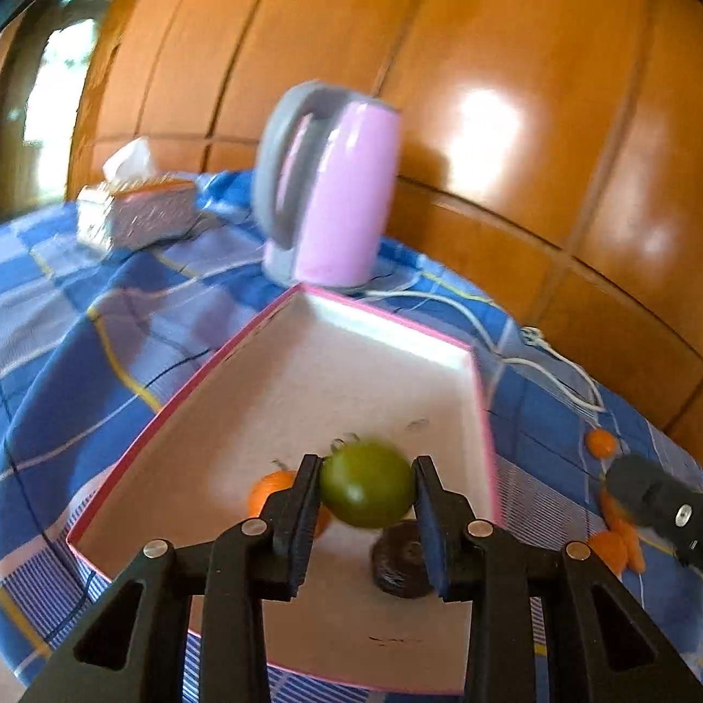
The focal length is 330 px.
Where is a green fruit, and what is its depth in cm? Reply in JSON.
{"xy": [367, 483], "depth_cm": 9.9}
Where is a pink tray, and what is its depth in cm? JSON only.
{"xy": [239, 346], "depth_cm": 23.0}
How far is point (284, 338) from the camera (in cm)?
28.4
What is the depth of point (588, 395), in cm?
41.2
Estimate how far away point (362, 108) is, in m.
0.261
